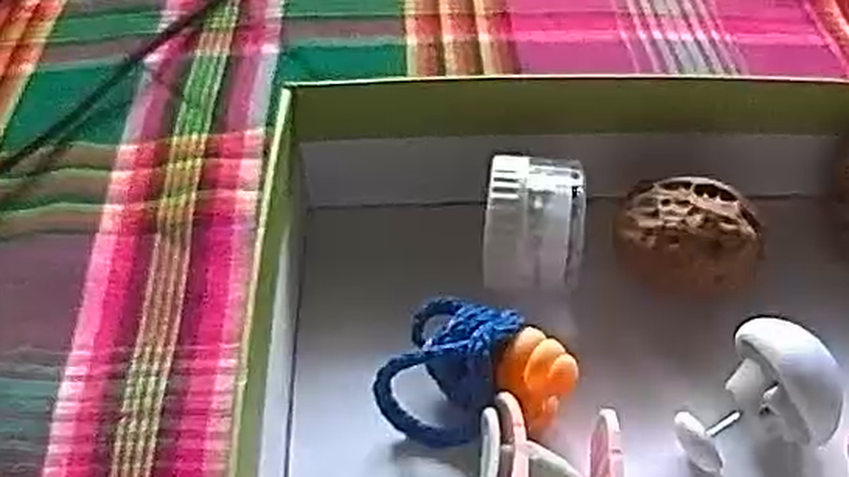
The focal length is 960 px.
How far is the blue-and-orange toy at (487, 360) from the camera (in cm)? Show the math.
Real size ≈ 2.8 cm
Endpoints: (433, 446), (518, 312)
Apparent size = √((518 - 433)² + (446 - 312)²) = 159 px
Distance = focal length · real size / apparent size = 960 · 2.8 / 159 = 16.9 cm
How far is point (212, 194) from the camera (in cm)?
21.6
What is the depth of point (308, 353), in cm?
18.6
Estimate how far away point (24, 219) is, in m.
0.21
